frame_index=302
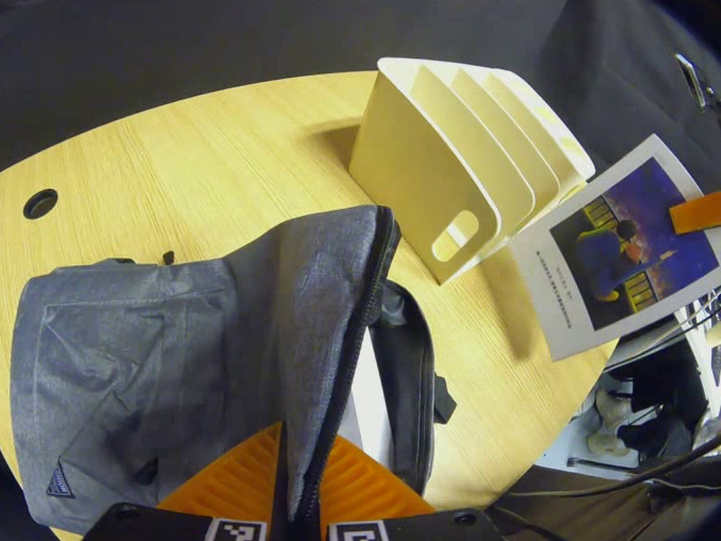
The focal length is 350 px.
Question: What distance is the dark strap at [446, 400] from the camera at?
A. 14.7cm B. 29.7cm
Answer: B.

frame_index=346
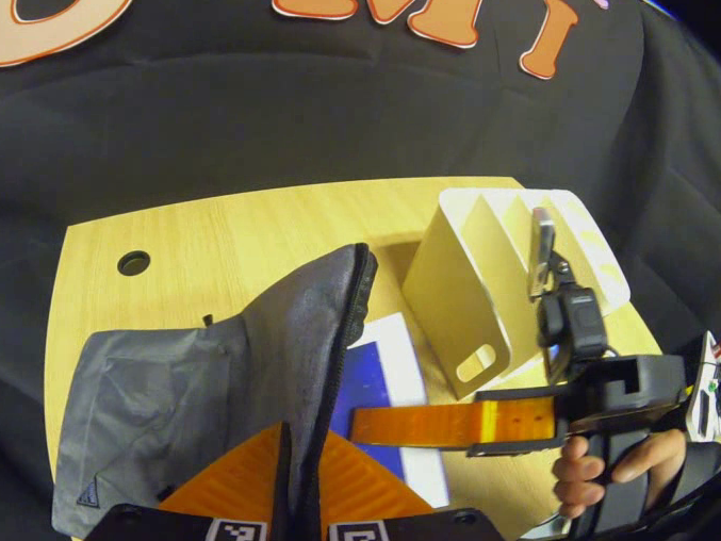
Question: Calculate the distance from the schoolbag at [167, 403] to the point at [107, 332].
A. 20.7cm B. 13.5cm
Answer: B.

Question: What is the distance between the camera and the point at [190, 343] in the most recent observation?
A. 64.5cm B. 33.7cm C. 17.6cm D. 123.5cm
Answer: B.

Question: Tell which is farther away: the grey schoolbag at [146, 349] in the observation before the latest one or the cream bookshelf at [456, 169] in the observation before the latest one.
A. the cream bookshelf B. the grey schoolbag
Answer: A.

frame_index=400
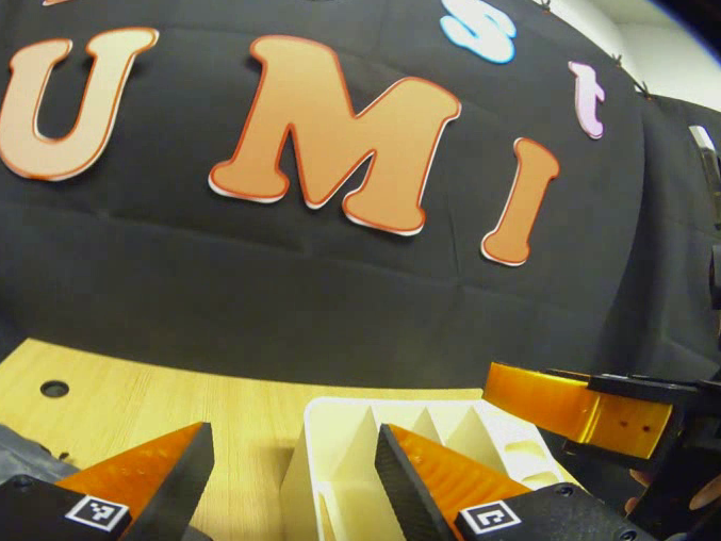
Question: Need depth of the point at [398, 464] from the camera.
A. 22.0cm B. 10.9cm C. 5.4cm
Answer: B.

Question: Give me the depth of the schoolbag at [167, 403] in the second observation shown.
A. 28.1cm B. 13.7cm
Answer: A.

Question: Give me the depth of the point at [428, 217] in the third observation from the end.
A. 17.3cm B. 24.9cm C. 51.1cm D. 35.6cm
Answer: D.

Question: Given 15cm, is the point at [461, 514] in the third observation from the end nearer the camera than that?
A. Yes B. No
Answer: A.

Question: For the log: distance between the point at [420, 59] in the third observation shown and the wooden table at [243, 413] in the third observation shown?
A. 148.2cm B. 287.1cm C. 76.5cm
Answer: C.

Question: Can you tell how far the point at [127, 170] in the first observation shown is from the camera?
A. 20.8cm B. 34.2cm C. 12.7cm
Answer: B.

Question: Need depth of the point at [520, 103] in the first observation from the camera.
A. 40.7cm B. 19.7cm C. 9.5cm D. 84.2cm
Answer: A.

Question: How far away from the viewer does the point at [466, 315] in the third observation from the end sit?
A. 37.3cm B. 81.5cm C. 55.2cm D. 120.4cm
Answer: A.

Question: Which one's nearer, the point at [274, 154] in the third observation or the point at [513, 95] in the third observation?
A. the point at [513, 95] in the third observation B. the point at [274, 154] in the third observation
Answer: B.

